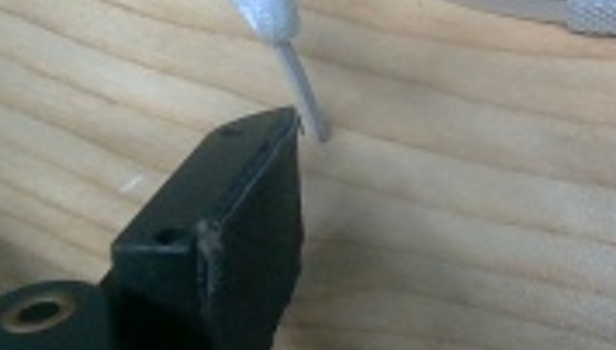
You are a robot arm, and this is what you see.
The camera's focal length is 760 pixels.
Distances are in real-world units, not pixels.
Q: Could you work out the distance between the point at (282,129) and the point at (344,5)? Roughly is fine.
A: 2 in
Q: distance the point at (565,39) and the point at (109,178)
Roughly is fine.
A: 3 in
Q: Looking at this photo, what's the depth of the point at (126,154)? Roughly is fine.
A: 5 in
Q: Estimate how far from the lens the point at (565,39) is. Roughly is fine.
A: 5 in
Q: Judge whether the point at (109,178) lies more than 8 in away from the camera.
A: No
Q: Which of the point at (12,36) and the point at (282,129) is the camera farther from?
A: The point at (12,36)
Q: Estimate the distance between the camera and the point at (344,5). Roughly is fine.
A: 5 in
